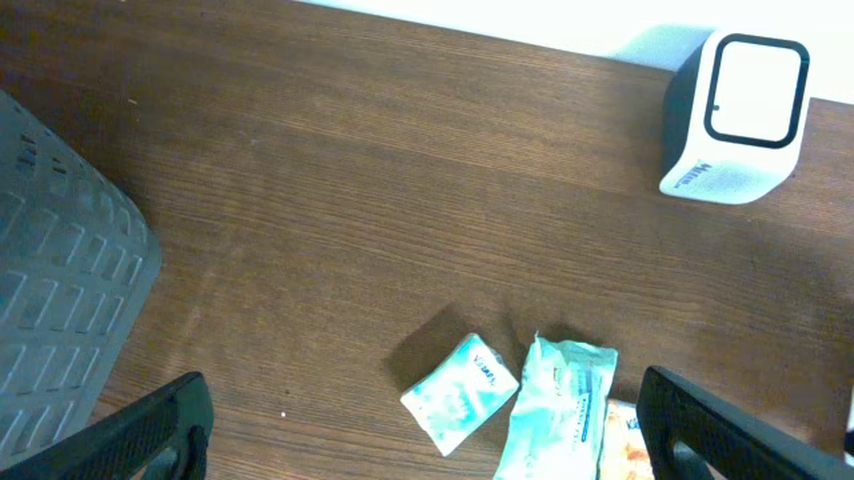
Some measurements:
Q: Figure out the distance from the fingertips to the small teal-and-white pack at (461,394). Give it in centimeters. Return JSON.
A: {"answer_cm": 24}
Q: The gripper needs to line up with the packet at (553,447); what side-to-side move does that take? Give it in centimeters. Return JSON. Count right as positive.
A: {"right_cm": 9}
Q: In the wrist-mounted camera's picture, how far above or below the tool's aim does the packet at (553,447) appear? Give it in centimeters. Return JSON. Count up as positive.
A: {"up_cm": -19}
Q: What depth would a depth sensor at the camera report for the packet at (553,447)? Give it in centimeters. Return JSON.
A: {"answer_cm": 30}
